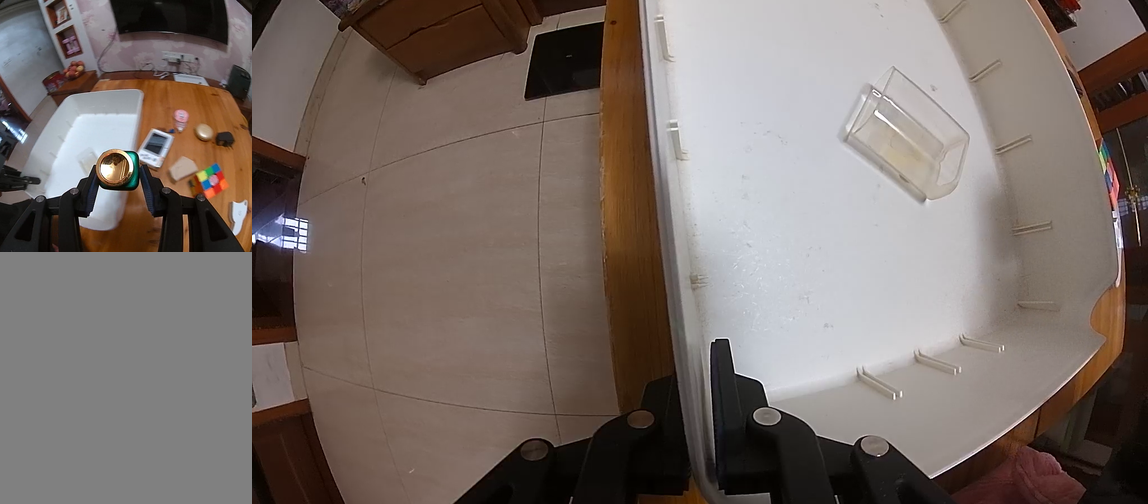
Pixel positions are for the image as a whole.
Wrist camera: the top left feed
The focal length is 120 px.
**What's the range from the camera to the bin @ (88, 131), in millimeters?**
357 millimeters

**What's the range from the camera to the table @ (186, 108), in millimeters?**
363 millimeters

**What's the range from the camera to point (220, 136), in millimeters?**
246 millimeters

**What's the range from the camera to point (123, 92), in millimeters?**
321 millimeters

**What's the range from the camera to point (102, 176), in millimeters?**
87 millimeters

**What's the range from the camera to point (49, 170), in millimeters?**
274 millimeters

